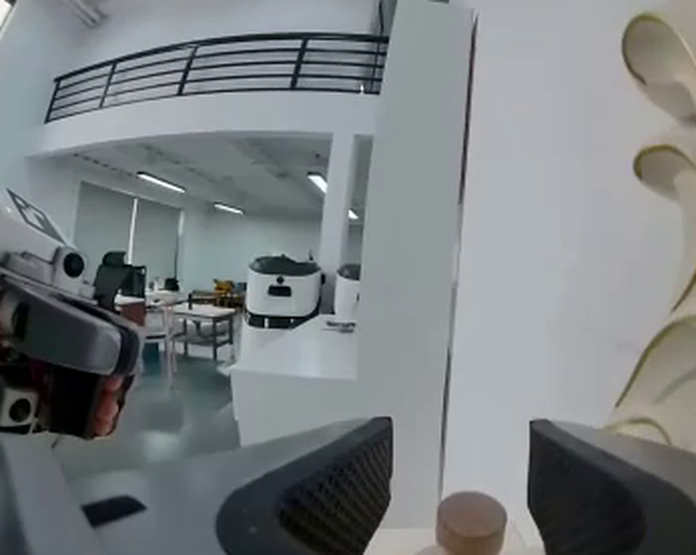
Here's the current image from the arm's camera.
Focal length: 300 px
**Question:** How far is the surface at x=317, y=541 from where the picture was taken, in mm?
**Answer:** 72 millimeters.

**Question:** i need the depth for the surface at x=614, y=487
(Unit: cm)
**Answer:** 4.3 centimeters.

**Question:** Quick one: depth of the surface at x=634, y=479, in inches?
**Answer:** 1.6 inches.

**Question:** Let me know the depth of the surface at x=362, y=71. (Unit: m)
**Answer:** 3.147 meters.

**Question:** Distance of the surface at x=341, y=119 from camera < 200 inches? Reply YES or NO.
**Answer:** YES.

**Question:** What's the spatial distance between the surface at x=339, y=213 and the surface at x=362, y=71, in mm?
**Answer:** 1718 millimeters.

